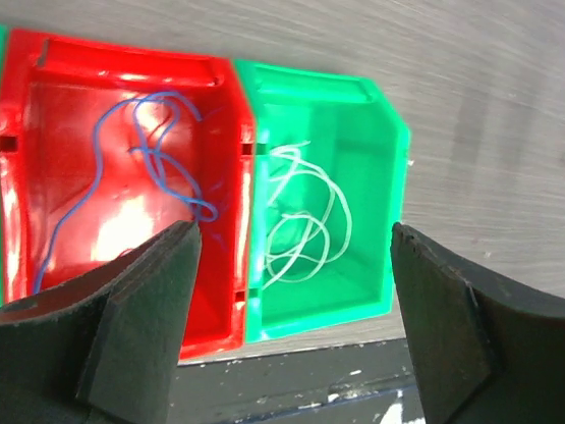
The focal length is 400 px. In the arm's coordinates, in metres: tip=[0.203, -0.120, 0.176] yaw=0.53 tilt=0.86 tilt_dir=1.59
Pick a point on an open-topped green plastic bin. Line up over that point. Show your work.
Open-topped green plastic bin: at (333, 139)
Where the gripper would land: (186, 176)
Gap right in the picture ≈ 0.127 m
Gap up in the picture ≈ 0.023 m
Picture right, in the arm's axes = (cos(yaw), sin(yaw)) = (cos(0.53), sin(0.53)) = (0.863, 0.506)
Picture up, in the arm's axes = (-sin(yaw), cos(yaw)) = (-0.506, 0.863)
Move = gap right · picture right + gap up · picture up = 0.127 · (0.863, 0.506) + 0.023 · (-0.506, 0.863) = (0.098, 0.084) m
Goal = tip + move = (0.203, -0.120) + (0.098, 0.084) = (0.301, -0.036) m
Distance to move = √(0.098² + 0.084²) = 0.129 m
Lined up to begin with (within 0.02 m)? 0.129 ≥ 0.02, so no
